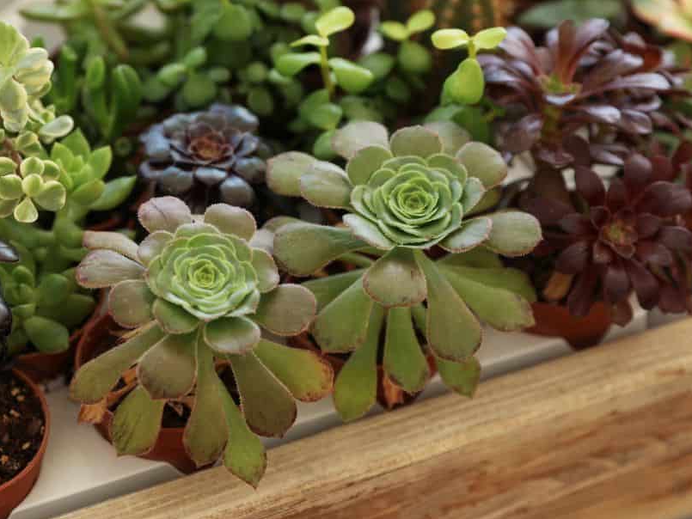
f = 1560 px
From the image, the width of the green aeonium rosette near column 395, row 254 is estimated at 8.9 cm.
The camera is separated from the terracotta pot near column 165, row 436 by 53.5 cm.
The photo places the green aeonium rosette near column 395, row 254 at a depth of 51.7 cm.
